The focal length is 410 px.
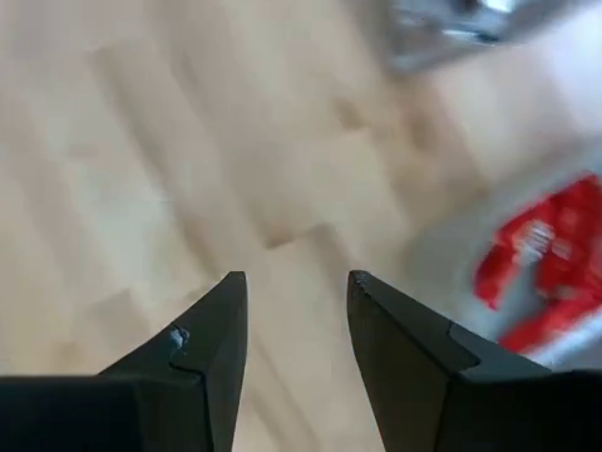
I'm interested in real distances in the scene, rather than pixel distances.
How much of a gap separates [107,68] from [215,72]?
0.209 feet

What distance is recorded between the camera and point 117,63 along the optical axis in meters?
0.23

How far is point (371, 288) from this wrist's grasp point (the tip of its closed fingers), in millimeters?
20

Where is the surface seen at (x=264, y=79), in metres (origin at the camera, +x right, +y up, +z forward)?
(-0.023, 0.089, 0.248)

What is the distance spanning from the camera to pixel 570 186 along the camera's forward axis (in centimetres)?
26.9

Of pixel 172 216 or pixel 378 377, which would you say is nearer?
pixel 378 377

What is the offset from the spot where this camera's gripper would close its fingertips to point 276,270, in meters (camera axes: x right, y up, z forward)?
(-0.018, -0.010, 0.147)

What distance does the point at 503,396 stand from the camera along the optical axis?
0.05 metres

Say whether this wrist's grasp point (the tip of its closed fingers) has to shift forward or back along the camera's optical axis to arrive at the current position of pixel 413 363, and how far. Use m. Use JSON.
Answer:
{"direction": "back", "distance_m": 0.037}

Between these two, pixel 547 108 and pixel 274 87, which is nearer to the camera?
pixel 274 87

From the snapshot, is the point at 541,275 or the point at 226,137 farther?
the point at 541,275

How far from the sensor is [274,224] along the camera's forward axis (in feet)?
0.84

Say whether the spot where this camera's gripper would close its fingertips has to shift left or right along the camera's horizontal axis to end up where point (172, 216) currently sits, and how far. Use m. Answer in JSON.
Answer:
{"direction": "left", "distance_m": 0.081}

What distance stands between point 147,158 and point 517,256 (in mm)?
232

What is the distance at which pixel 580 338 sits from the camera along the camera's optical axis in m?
0.27

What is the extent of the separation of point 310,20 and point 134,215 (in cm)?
16.0

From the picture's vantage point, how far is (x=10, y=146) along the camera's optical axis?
0.746ft

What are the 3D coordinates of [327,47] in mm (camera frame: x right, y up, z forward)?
(16, 111, 253)

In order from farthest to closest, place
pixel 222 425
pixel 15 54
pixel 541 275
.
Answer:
pixel 541 275
pixel 15 54
pixel 222 425

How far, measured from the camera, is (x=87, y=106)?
233mm

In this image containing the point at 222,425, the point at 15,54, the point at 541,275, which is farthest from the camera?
the point at 541,275

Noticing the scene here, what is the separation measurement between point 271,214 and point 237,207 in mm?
21

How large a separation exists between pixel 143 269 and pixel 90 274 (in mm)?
32

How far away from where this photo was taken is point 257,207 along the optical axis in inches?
9.96

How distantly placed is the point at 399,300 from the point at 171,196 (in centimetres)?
18.8

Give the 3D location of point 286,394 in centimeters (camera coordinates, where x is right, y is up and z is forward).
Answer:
(-1.0, -10.9, 26.3)

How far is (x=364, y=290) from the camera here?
9.3 cm
